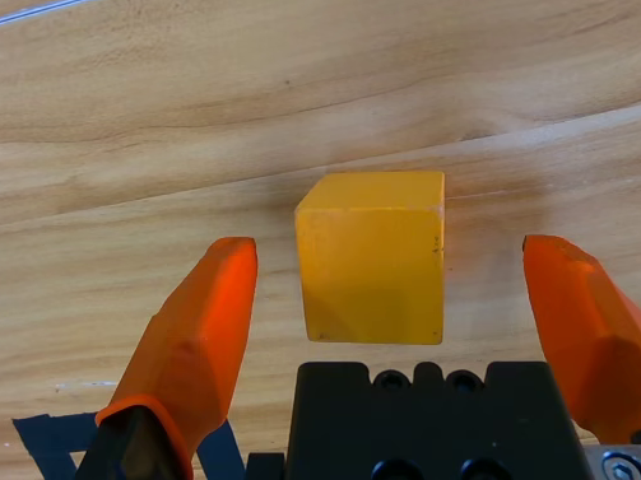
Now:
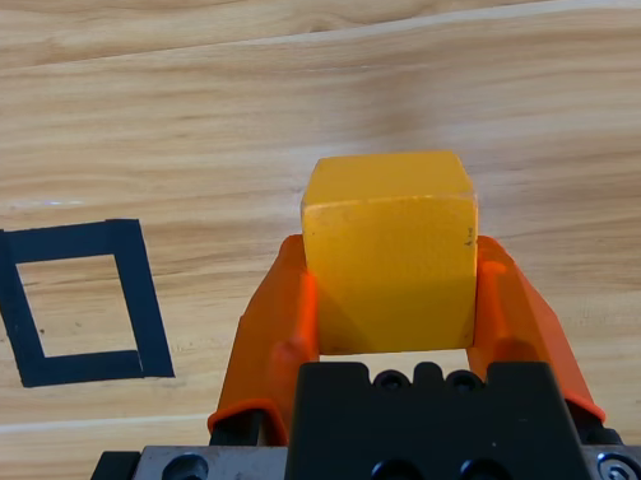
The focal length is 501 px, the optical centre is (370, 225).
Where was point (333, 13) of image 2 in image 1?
[498, 108]
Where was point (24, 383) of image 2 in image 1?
out of view
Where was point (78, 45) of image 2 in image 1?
[112, 183]
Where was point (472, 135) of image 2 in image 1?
out of view
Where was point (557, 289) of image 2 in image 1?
out of view
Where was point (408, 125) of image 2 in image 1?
[619, 266]
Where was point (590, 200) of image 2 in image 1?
out of view
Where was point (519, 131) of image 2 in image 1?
out of view
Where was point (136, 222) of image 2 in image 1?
hidden
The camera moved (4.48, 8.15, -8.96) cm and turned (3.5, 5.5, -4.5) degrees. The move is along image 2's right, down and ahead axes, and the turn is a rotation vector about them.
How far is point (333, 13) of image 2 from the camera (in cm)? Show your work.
Same point in image 1: (498, 108)
Lens distortion: small
With the camera's turn undone = (498, 108) rotated by (-3.5, -5.5, 4.5) degrees = (454, 150)
Parallax in y = 150 - 13 = 137 px
Pixels from centre = 150 - 225 = -75 px
Depth = (focal length · move down - pixels from centre · move ahead) / parallax = (501 · 8.15 - (-75) · (-8.96)) / 137 = (4083.15 - 672) / 137 = 3411.15 / 137 = 24.9 cm
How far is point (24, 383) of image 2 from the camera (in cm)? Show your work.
Same point in image 1: out of view, so can't triangulate
Depth by eye ≈ 31.6 cm
